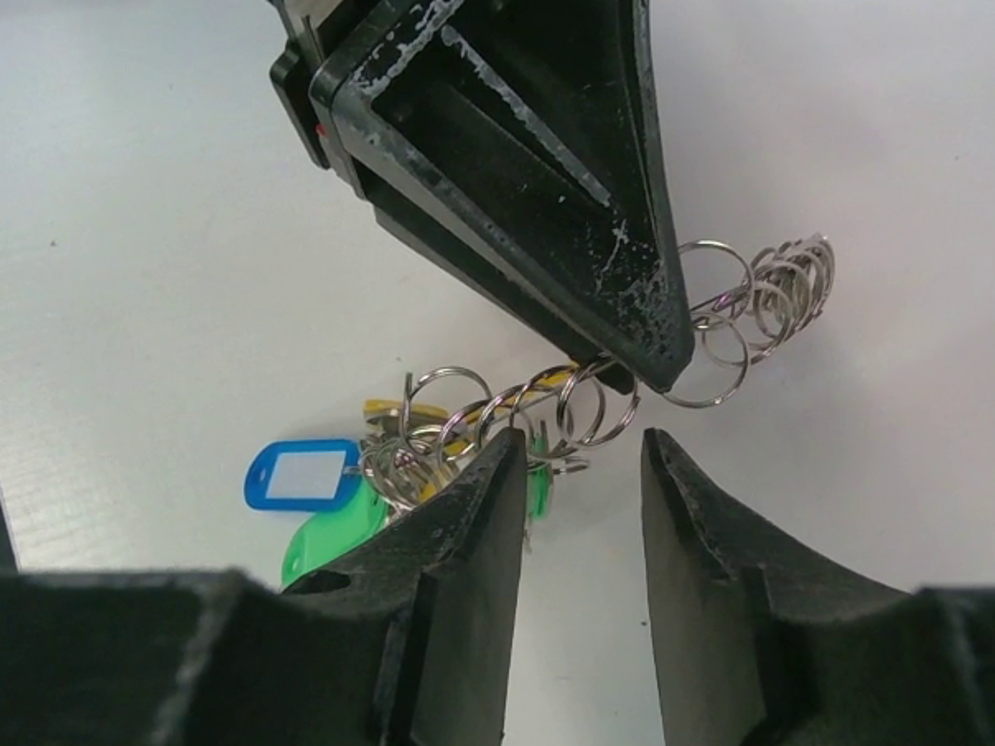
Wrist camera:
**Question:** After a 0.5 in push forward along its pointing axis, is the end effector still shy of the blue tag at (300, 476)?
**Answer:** Yes

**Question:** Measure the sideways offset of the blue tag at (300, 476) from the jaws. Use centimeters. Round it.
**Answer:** 9 cm left

